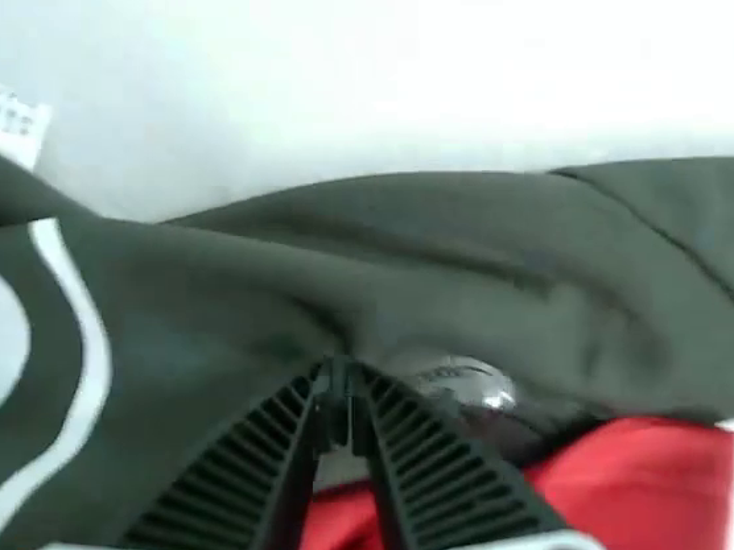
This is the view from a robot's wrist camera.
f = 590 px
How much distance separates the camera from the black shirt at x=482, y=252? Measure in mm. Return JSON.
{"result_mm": 146}
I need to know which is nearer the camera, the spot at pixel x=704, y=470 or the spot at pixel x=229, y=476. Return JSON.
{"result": "spot at pixel x=229, y=476"}
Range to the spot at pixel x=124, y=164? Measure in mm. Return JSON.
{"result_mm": 149}
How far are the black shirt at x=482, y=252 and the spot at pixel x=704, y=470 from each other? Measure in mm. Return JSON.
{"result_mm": 85}
